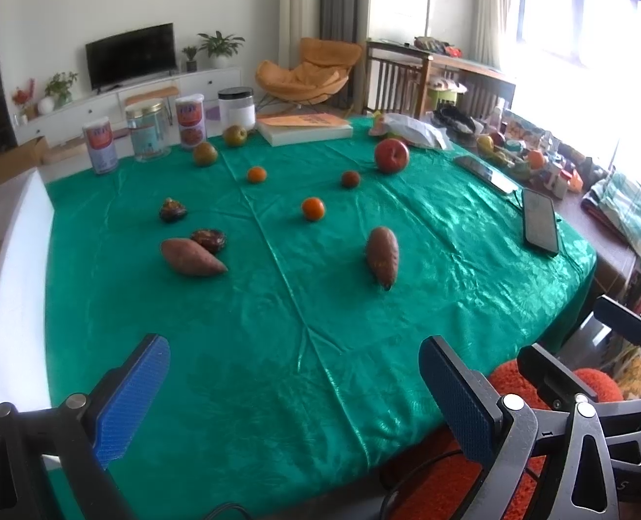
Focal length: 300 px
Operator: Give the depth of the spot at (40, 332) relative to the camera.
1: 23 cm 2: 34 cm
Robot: 1
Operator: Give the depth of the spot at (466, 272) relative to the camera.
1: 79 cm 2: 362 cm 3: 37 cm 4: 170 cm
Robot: 3
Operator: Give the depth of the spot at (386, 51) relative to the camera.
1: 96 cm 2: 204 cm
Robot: 2
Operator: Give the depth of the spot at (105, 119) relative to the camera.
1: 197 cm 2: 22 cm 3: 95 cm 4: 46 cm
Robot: 4
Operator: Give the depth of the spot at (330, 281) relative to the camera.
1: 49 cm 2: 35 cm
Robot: 2
